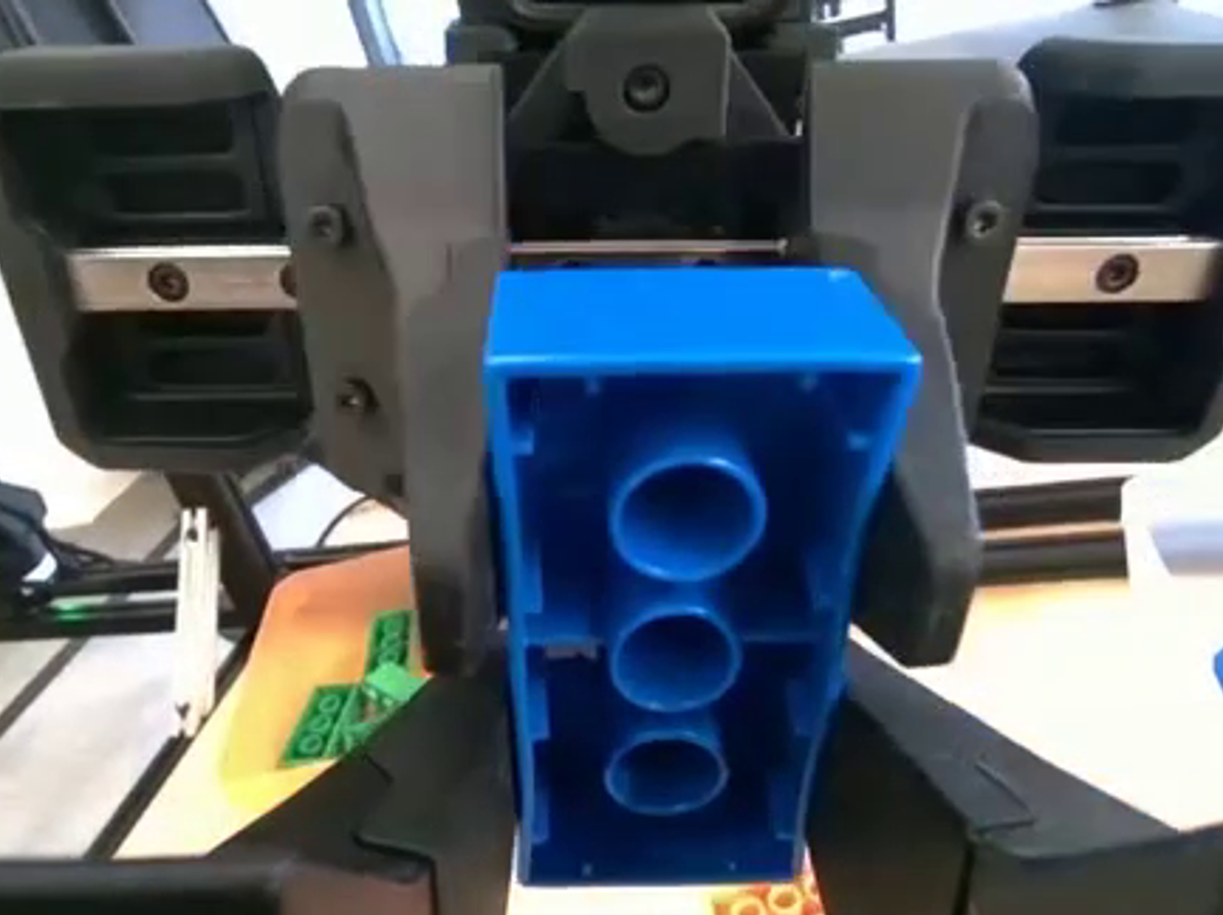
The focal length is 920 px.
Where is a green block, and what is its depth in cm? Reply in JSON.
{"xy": [329, 715], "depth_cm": 54.2}
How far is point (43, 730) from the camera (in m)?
2.046
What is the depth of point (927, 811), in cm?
6.6
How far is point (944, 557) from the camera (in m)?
0.076
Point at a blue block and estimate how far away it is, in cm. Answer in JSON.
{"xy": [699, 385], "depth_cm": 7.3}
